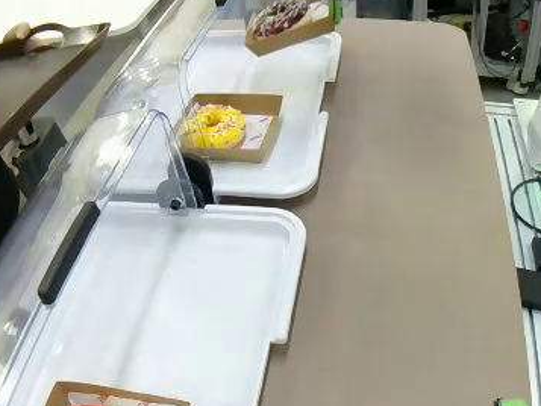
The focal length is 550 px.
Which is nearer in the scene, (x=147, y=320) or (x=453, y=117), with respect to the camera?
(x=147, y=320)

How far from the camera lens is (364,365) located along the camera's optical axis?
0.507 m

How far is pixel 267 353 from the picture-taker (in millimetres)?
506

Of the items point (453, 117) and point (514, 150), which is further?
point (514, 150)

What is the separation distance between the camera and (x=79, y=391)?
1.575 ft

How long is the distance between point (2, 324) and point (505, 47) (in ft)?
8.390

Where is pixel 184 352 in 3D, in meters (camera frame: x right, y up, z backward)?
(-0.087, -0.147, -0.528)

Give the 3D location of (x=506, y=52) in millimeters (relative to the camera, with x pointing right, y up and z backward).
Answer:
(1108, 740, -2392)

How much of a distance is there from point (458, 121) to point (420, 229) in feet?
0.785

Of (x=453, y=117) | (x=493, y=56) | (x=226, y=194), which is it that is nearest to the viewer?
(x=226, y=194)

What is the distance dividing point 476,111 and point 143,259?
1.771 feet

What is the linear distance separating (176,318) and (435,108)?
1.670 ft

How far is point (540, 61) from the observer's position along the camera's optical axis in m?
2.461

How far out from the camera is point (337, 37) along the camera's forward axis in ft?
3.165

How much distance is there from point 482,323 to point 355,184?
0.821 ft

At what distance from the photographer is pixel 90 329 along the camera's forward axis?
558 millimetres

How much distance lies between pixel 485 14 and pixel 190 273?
2.226m

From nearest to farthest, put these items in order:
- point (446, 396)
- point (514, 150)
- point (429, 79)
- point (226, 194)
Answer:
point (446, 396)
point (226, 194)
point (429, 79)
point (514, 150)

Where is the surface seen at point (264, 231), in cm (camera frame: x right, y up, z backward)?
(-0.7, -3.2, -63.1)

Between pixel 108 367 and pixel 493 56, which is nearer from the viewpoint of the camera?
pixel 108 367

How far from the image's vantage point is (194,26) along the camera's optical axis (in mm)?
677

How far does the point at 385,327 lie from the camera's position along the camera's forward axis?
53.8 cm

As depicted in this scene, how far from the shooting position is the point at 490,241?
2.002 feet
